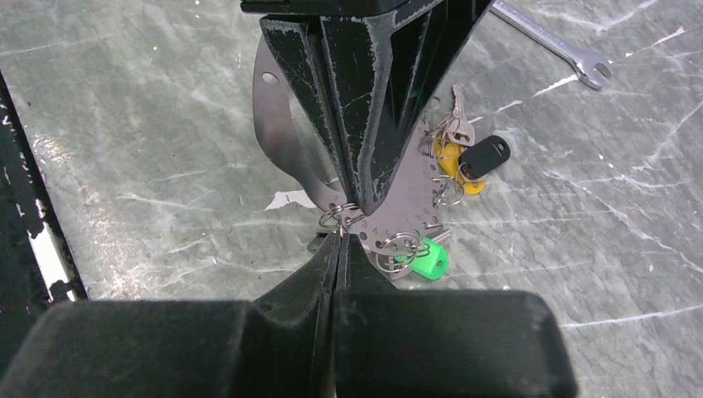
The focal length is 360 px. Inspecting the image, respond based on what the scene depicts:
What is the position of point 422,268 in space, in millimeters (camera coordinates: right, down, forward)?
(40, 44, 224)

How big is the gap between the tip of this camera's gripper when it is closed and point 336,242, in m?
0.017

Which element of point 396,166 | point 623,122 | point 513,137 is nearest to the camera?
point 396,166

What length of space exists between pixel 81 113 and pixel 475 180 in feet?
0.827

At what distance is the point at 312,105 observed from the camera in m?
0.126

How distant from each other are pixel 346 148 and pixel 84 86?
186mm

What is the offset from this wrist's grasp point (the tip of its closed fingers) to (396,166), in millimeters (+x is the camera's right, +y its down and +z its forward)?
(22, -32, 0)

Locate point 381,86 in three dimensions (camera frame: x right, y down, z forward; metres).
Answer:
(0.007, -0.031, 0.100)

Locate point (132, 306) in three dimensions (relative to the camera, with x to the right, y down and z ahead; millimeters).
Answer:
(-21, 10, 33)

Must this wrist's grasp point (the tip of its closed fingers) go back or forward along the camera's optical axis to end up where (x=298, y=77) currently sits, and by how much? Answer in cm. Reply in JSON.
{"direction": "back", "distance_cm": 2.8}

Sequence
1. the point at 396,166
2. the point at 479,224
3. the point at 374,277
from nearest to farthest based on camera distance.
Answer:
the point at 374,277 < the point at 396,166 < the point at 479,224

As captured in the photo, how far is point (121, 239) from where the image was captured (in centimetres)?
19.7

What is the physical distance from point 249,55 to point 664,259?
1.143 feet

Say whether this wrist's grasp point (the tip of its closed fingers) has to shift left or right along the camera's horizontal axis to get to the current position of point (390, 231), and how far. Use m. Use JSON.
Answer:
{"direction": "right", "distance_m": 0.024}

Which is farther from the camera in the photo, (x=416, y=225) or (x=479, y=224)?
(x=479, y=224)

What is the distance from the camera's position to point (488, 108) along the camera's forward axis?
0.906 ft

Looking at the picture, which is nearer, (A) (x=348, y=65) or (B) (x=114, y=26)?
(A) (x=348, y=65)

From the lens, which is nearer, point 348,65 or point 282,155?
point 348,65

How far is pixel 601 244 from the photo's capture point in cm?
27.0

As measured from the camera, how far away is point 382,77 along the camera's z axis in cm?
9.8

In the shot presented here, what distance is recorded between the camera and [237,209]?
0.215 meters

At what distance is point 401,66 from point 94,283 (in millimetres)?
192

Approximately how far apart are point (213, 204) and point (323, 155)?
0.075 meters

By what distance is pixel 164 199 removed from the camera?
20.7cm

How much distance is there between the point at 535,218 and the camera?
0.262 metres

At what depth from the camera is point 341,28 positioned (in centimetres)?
9.5

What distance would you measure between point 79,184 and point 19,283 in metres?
0.056
